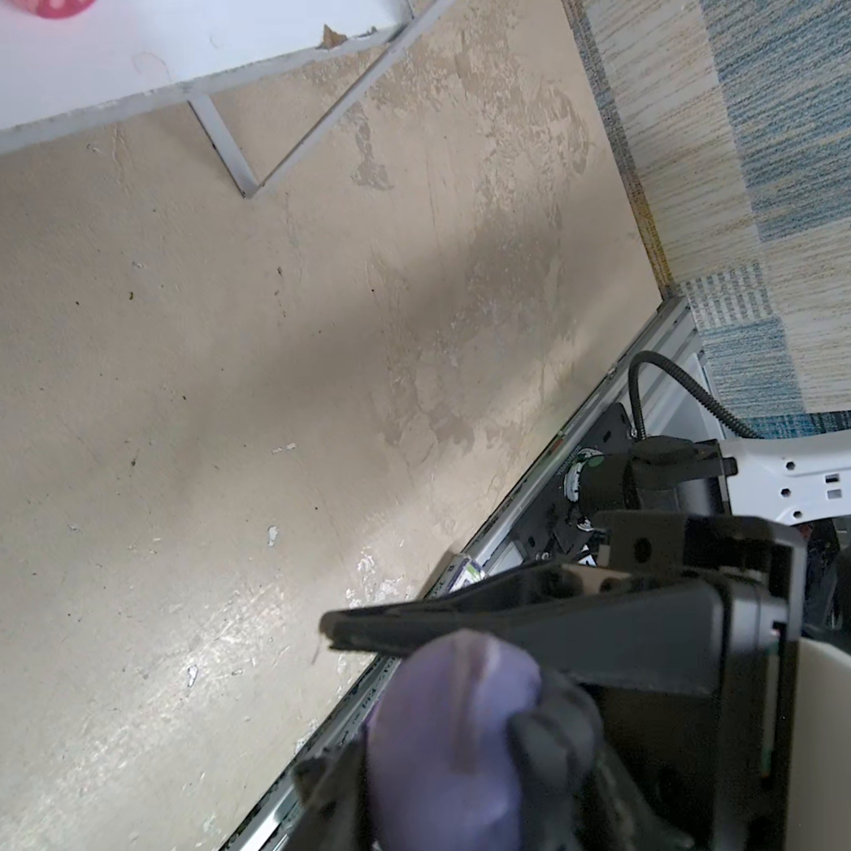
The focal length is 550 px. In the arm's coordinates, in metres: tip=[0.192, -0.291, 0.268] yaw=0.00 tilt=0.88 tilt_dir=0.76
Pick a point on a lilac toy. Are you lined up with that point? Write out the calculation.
Lilac toy: pixel (441, 769)
Going straight down, the gripper lands at: (148, 606)
Offset right in the image: about -0.016 m (measured parallel to the ground, though from here the point appears right of the landing spot)
Offset up in the image: about 0.009 m (measured parallel to the ground, though from here the point appears below the landing spot)
Image right, in the arm's axes = (cos(yaw), sin(yaw)) = (cos(0.00), sin(0.00)) = (1.000, 0.000)
Image up, in the arm's axes = (-sin(yaw), cos(yaw)) = (0.000, 1.000)
Move = offset right * image right + offset up * image up = -0.016 * (1.000, 0.000) + 0.009 * (0.000, 1.000) = (-0.016, 0.009) m
New position = tip + move = (0.192, -0.291) + (-0.016, 0.009) = (0.176, -0.282) m
Distance to move = sqrt((-0.016)^2 + 0.009^2) = 0.018 m
Lined up (within 0.02 m)? 0.018 < 0.02, so yes
